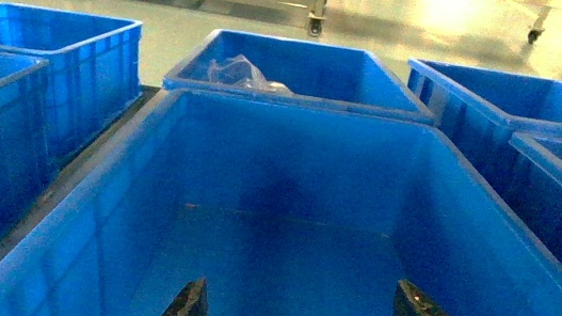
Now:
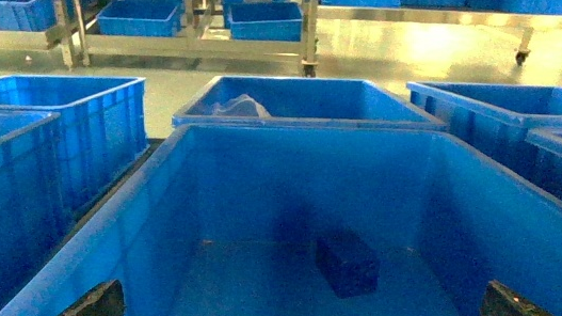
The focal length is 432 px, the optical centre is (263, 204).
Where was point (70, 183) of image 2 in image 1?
[57, 130]
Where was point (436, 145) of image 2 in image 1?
[422, 140]
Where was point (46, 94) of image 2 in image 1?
[38, 27]
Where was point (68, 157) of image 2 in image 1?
[57, 105]
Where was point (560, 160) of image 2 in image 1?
[538, 169]
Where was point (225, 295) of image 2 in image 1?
[200, 263]
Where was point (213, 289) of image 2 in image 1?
[189, 256]
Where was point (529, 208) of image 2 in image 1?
[494, 223]
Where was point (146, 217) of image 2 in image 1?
[126, 191]
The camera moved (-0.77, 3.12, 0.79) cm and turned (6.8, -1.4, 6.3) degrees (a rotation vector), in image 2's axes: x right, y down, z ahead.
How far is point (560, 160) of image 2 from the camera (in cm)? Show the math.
Match in image 1: (538, 169)
Lens distortion: small
With the camera's turn undone = (538, 169) rotated by (-6.8, 1.4, -6.3) degrees = (548, 189)
Disparity in y = 189 − 160 = 29 px
Pixels from centre = 189 − 204 = -15 px
Depth = (focal length × move down − pixels from centre × move ahead) / disparity = (432 × 3.12 − (-15) × 0.79) / 29 = (1347.84 − (-11.85)) / 29 = 1359.69 / 29 = 46.9 cm
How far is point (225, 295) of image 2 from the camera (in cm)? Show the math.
Match in image 1: (200, 263)
Lens distortion: small
With the camera's turn undone = (200, 263) rotated by (-6.8, 1.4, -6.3) degrees = (219, 322)
Disparity in y = 322 − 295 = 27 px
Pixels from centre = 322 − 204 = 118 px
Depth = (focal length × move down − pixels from centre × move ahead) / disparity = (432 × 3.12 − 118 × 0.79) / 27 = (1347.84 − 93.22) / 27 = 1254.62 / 27 = 46.5 cm
